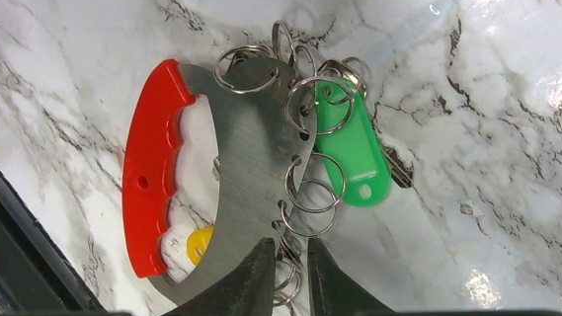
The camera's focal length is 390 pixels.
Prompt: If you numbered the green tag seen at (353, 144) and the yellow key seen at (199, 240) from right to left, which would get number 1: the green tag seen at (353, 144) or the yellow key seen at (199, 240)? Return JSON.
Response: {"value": "the green tag"}

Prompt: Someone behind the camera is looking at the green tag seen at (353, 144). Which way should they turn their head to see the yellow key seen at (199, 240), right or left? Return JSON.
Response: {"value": "left"}

